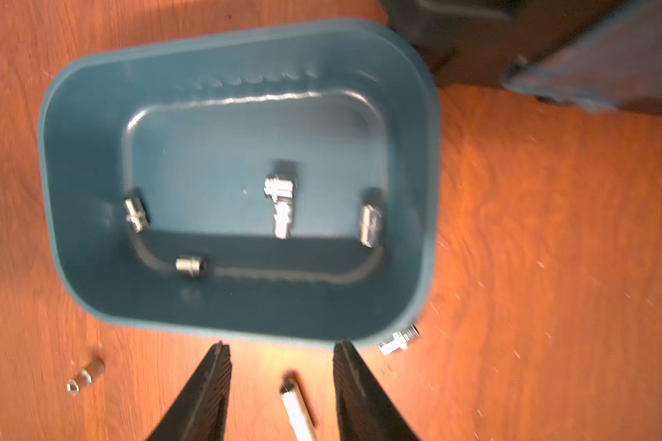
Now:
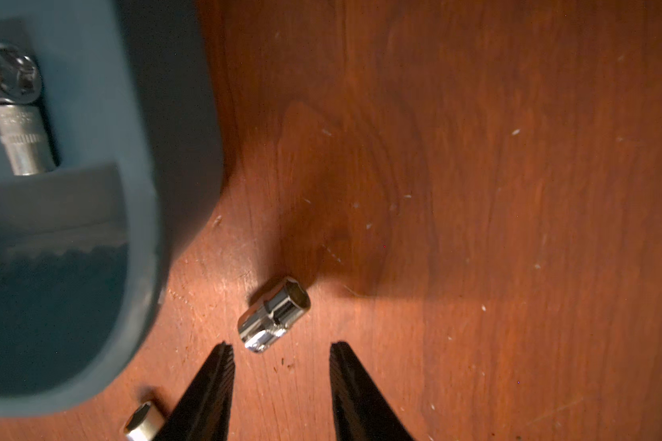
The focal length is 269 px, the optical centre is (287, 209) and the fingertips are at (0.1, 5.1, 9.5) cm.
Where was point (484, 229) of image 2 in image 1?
[521, 310]
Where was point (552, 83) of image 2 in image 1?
[561, 246]
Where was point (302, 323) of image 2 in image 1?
[409, 347]
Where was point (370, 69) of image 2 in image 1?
[470, 221]
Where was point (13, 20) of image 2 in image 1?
[292, 162]
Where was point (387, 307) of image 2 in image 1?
[460, 345]
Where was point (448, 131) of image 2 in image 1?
[506, 257]
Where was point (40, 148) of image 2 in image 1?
[289, 224]
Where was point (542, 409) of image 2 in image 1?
[548, 425]
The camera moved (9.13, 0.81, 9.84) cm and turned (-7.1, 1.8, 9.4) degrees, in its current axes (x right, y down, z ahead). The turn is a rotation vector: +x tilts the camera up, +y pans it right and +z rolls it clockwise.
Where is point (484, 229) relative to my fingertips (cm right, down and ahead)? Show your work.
Same point in image 1: (521, 310)
Lens distortion: small, but non-square pixels can throw off triangulation
Depth: about 9.8 cm
Right of the camera = (x - centre x) * depth / focal length = (484 - 287) * 9.8 / 269 = 7.2 cm
Down from the camera = (y - centre y) * depth / focal length = (229 - 209) * 9.8 / 269 = 0.7 cm
Offset = (right, down, depth) - fingertips = (7.2, 0.7, 9.8) - (0.1, 5.1, 9.5) = (7.1, -4.4, 0.3) cm
Between the fingers? no
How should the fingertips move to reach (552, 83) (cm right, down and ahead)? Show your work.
Same point in image 1: (561, 246)
Lens distortion: small, but non-square pixels can throw off triangulation
Depth: about 8.4 cm
Right of the camera: about 8.4 cm
Down from the camera: about -3.7 cm
Offset = (right, down, depth) - fingertips = (8.4, -3.7, 8.4) - (0.1, 5.1, 9.5) = (8.3, -8.8, -1.1) cm
Between the fingers? no
